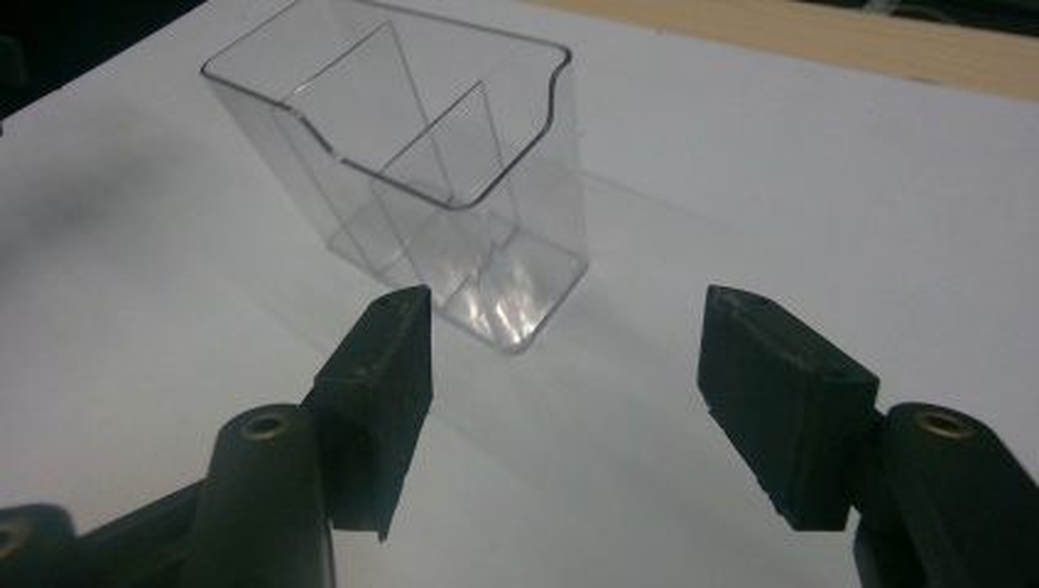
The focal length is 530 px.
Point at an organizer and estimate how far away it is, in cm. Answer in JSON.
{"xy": [403, 106], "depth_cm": 22.5}
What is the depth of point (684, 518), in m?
0.174
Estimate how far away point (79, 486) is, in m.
0.218
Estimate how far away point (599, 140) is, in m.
0.287
